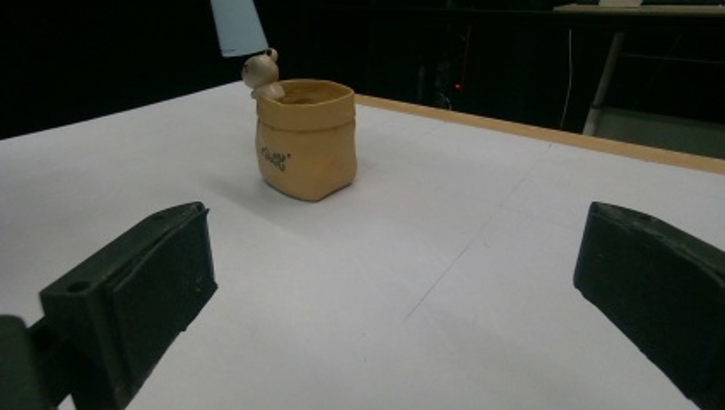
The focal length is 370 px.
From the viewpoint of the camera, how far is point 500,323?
0.615 feet

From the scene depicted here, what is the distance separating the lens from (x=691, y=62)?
49.22 inches

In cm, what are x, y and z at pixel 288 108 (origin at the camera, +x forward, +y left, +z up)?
(25.5, 5.0, 6.6)

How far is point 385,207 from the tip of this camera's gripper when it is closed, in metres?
0.169

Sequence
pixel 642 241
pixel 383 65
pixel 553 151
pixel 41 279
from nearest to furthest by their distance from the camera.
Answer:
pixel 642 241 < pixel 41 279 < pixel 553 151 < pixel 383 65

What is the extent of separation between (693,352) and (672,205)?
0.278 m

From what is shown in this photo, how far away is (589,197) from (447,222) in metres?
0.122

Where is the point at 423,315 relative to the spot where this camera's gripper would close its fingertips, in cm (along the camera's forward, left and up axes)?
(8.0, -2.3, -5.1)

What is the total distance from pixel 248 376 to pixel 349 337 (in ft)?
0.160

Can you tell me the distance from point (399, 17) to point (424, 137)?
101.4cm

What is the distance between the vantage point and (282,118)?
261mm

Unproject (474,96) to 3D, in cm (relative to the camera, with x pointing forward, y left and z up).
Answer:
(176.5, -53.7, 51.5)

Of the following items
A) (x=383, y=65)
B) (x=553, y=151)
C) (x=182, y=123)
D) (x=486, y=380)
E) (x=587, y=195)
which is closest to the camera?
(x=486, y=380)

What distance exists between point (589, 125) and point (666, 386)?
1.524 meters

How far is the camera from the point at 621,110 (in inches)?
54.26

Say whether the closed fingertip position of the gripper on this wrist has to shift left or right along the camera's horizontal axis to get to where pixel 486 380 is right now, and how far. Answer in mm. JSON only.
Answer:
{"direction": "right", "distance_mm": 46}

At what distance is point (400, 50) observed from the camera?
4.800 feet

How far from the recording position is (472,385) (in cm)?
16.0

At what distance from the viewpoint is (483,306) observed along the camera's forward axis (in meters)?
0.197

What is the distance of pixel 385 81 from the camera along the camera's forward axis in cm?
147.7

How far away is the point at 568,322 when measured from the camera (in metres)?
0.188

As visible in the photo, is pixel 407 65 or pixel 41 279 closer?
pixel 41 279

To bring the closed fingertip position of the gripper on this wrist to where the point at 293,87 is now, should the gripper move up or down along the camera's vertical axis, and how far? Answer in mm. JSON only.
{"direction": "up", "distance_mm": 102}

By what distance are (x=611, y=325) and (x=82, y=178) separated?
1.351 ft

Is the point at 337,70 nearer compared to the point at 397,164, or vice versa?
the point at 397,164

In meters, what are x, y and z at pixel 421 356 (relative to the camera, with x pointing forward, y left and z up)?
(0.172, -0.028, -0.070)

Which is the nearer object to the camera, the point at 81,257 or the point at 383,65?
the point at 81,257
